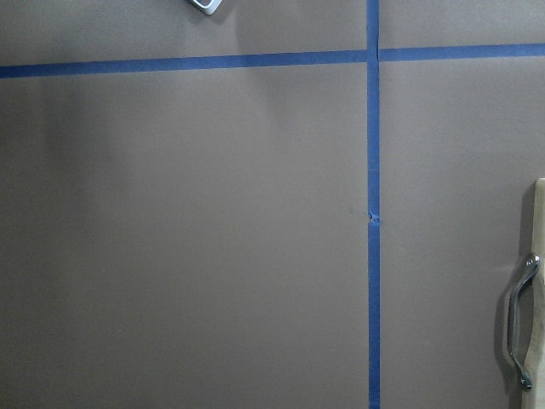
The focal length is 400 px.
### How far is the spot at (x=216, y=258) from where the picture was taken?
34.8 cm

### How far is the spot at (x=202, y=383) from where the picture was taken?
36.0 cm

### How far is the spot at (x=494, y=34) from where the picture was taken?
32.0 cm

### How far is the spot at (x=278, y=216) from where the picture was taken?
34.3 cm

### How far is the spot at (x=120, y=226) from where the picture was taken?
34.9 cm

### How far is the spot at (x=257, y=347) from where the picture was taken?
35.4 cm

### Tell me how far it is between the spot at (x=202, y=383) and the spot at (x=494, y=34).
38.9 cm

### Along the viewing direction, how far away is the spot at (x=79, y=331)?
36.0 cm

